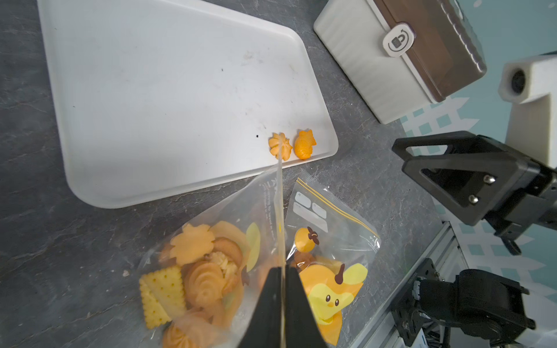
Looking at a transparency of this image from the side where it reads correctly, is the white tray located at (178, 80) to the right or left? Left.
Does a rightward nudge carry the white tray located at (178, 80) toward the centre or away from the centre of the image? Toward the centre.
